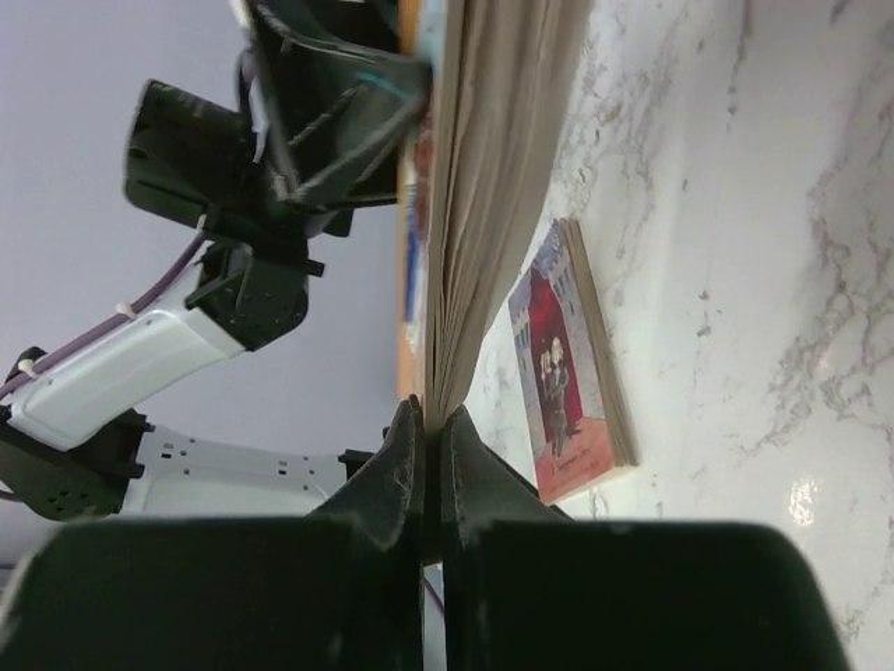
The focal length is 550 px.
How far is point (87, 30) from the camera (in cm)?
73.0
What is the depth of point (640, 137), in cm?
35.8
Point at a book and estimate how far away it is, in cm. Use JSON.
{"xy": [581, 443], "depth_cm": 38.5}
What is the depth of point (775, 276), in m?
0.253
